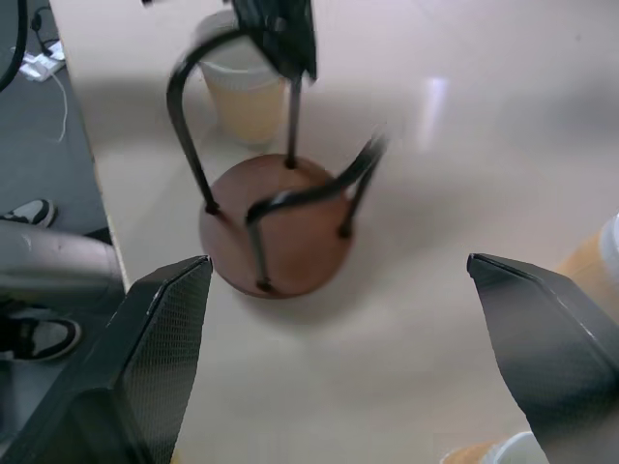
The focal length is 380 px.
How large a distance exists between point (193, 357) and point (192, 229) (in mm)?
211

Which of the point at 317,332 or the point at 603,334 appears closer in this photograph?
the point at 603,334

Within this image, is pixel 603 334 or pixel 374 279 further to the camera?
pixel 374 279

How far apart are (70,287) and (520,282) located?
48.0 centimetres

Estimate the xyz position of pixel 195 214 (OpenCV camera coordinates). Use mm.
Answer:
(-84, -14, 295)

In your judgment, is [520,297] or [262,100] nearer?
[520,297]

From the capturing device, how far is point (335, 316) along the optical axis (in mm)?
265

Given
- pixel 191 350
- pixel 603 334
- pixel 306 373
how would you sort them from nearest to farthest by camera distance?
pixel 603 334
pixel 191 350
pixel 306 373

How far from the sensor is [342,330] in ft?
0.860

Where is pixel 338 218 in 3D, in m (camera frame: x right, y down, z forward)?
(0.025, -0.010, 0.290)

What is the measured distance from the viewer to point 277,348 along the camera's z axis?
25.4 cm

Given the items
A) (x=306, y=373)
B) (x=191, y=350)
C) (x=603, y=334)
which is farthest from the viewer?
(x=306, y=373)

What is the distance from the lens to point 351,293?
10.72 inches

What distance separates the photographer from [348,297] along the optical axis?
0.271 meters

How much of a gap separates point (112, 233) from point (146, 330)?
256 millimetres

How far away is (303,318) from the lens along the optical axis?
0.263m

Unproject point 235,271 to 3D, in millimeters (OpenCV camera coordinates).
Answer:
(-49, 28, 269)

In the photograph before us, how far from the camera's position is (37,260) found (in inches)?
15.97

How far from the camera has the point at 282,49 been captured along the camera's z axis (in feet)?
0.578

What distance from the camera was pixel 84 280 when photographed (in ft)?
1.461

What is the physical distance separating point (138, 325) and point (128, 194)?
268 mm

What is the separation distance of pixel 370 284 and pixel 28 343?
3.163ft

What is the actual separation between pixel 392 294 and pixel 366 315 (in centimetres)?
2.5
